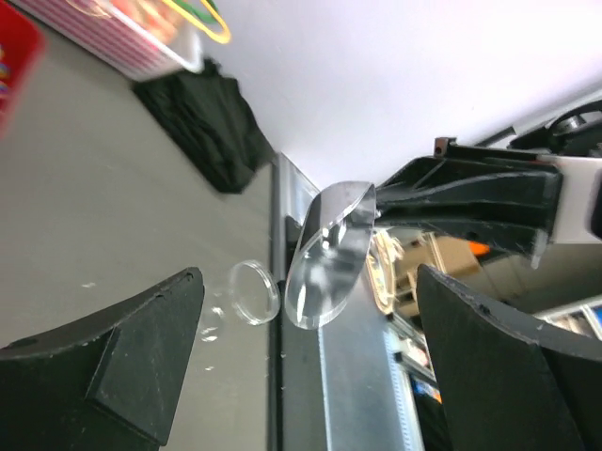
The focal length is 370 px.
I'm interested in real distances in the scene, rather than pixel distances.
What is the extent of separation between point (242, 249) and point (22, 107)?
1.201 feet

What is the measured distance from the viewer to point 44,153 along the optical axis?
407 millimetres

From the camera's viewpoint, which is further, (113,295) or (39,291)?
(113,295)

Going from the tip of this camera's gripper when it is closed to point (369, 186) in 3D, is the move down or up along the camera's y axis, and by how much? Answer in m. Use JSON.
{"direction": "up", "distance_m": 0.042}

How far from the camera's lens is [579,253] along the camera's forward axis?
3.514m

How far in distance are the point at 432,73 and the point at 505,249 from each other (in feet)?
2.262

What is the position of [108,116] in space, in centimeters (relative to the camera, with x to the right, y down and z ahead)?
(-27.6, -15.4, 51.1)

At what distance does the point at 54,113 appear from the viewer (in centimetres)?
43.9

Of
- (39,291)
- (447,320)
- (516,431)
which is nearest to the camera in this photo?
(516,431)

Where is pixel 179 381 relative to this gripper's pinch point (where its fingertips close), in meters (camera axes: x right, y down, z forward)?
(-0.044, 0.033, -0.026)

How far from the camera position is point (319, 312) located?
0.616 ft

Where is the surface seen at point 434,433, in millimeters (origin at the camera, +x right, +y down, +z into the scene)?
(384, 622, 1089)

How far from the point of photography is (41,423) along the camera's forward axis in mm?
64

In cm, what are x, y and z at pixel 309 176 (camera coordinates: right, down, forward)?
(1.1, -14.1, 104.1)

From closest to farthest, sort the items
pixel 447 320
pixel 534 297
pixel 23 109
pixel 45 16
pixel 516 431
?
1. pixel 516 431
2. pixel 447 320
3. pixel 23 109
4. pixel 45 16
5. pixel 534 297

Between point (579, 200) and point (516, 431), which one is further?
point (579, 200)

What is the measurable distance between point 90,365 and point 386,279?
111.0 cm

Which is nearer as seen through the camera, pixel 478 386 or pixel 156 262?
pixel 478 386

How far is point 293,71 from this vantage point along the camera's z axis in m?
0.804

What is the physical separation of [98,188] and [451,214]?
408 millimetres

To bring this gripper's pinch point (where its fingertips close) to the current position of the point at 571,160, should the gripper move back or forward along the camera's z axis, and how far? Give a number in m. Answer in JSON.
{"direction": "forward", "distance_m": 0.088}

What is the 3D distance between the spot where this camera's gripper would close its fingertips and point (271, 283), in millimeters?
546

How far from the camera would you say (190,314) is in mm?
134

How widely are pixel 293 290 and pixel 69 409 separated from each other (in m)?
0.114

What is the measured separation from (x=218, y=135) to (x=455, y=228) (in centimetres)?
48.2

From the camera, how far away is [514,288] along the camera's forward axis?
3.755 meters

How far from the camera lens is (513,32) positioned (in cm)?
76.1
